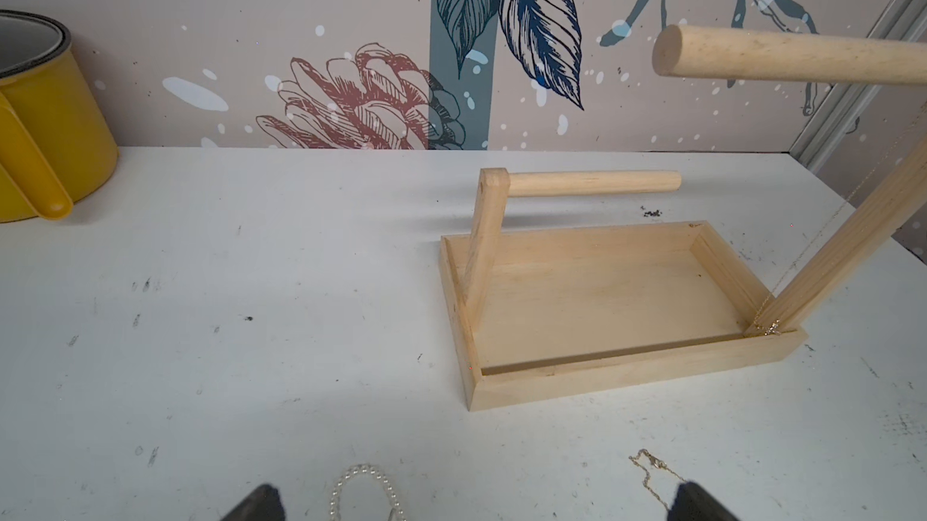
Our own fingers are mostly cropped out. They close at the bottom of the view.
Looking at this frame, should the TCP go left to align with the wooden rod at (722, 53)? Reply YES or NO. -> NO
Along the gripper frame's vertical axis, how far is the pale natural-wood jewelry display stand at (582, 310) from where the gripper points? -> down: 11.6 cm
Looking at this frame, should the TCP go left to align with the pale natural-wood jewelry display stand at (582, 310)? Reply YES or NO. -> NO
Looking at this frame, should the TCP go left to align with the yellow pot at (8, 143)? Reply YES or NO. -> YES
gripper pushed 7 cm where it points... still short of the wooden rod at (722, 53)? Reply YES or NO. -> YES
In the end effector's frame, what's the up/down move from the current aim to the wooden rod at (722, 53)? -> up: 8.9 cm
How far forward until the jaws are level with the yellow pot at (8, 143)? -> 25.7 cm
